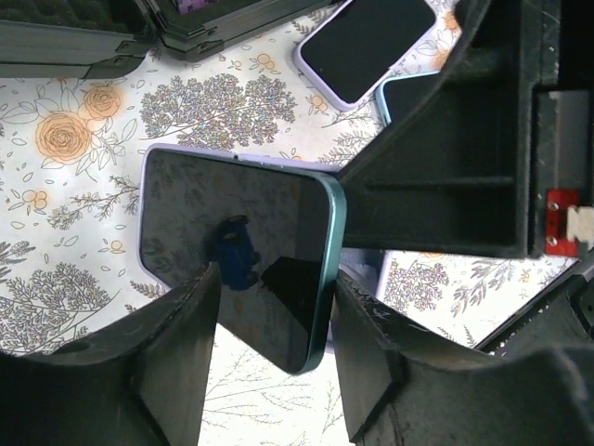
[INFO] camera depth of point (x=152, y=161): 8 in
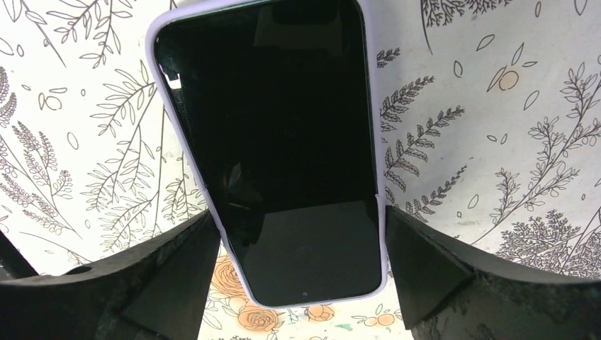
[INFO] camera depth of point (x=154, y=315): 3 in
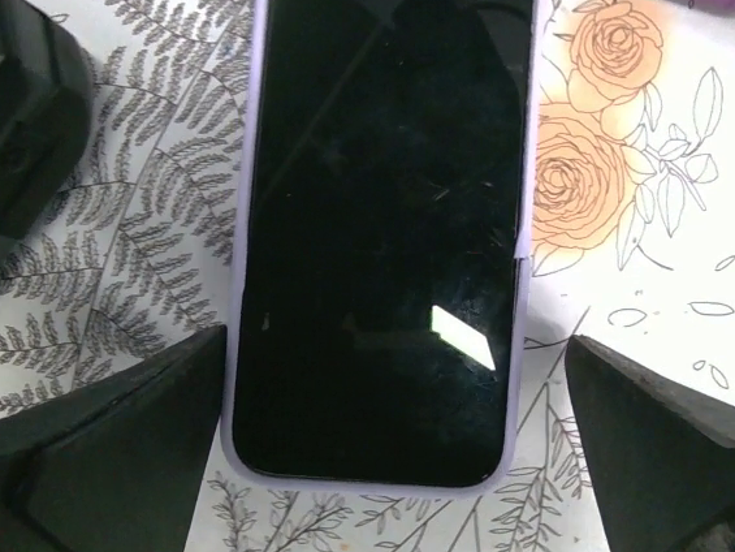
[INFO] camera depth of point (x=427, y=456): 6 in
